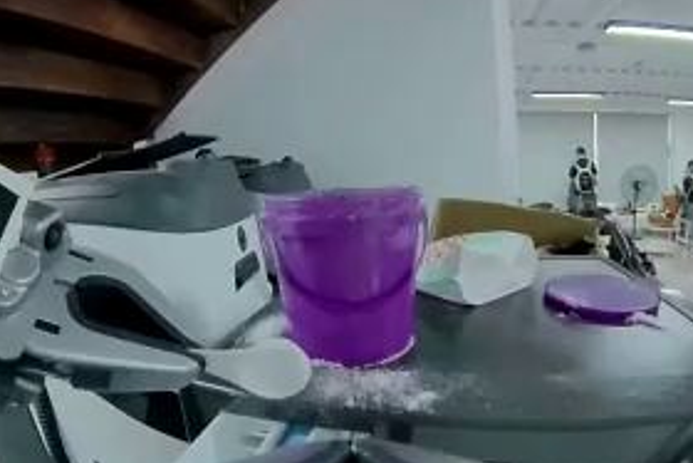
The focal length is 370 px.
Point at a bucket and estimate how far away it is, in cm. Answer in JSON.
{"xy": [345, 273], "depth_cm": 33.0}
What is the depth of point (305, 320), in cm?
36.2
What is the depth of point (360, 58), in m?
1.539
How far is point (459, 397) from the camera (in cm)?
29.1
